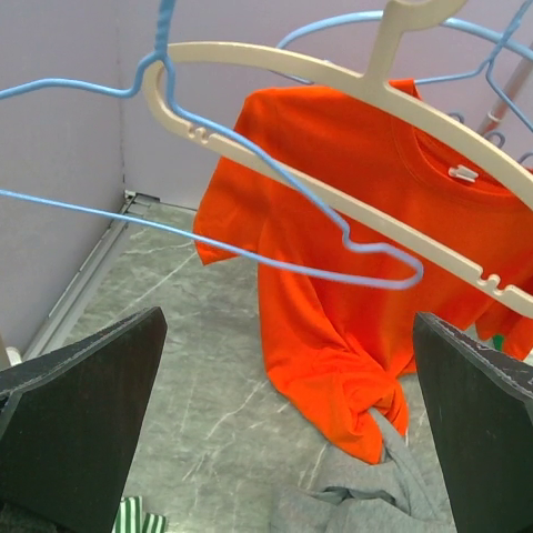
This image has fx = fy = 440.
Q: How far must the fingertips go to be at the grey garment seen at (356,494) in inches? A rough figure will do.
A: Around 17 inches, I'd say.
